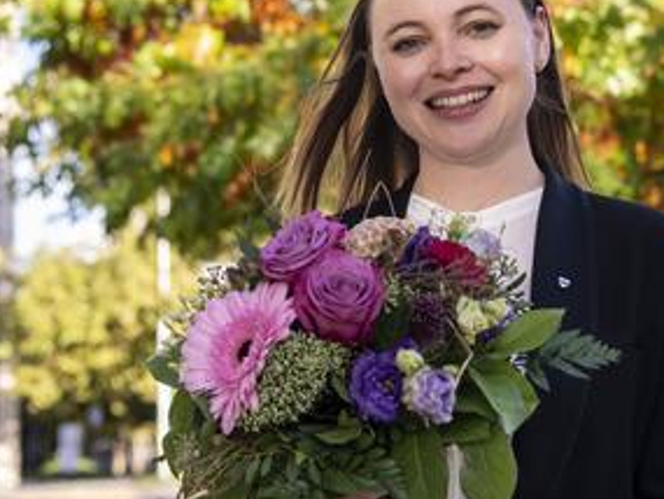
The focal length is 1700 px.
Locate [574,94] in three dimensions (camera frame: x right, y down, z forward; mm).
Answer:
(1400, -896, 9767)

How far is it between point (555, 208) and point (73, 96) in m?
8.60

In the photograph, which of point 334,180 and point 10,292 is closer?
point 334,180

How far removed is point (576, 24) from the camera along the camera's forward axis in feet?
30.8

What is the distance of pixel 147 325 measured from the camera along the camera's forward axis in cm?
4771

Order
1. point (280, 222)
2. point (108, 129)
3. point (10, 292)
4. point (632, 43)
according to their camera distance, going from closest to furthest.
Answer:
point (280, 222)
point (632, 43)
point (108, 129)
point (10, 292)

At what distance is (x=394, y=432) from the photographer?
1.95 metres

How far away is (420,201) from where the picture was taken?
8.31 ft

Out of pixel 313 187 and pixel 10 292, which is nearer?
pixel 313 187

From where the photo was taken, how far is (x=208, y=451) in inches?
80.3

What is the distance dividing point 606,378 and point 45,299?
4643 centimetres

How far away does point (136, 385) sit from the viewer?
46750 millimetres

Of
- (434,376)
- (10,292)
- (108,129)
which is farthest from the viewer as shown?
(10,292)

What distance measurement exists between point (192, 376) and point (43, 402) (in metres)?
46.4

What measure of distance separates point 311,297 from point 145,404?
48968 millimetres

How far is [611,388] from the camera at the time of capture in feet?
7.28

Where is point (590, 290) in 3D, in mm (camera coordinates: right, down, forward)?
(350, 55, 2288)

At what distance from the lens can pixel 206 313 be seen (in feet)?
6.79

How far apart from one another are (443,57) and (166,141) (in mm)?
8247

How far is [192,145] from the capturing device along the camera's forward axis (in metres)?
10.9

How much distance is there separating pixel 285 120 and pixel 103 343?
38524 millimetres

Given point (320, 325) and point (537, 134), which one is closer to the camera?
point (320, 325)

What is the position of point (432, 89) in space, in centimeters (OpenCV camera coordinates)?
(14, -22, 239)
